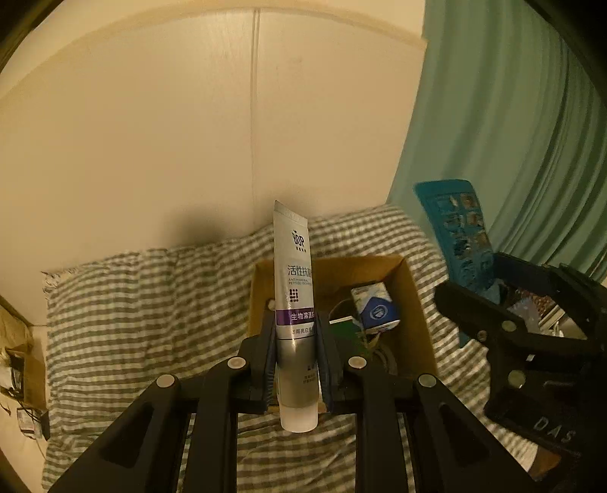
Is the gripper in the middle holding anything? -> Yes, it is holding a white and silver tube with a purple band.
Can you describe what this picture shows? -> A black gripper is in front of a bed with checkered fabric, where a cardboard box of small items sits near a pale headboard and a teal curtain.
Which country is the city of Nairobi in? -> Nairobi is in Kenya.
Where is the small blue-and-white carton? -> Inside the open cardboard box
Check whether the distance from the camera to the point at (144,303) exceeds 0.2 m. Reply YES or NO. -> YES
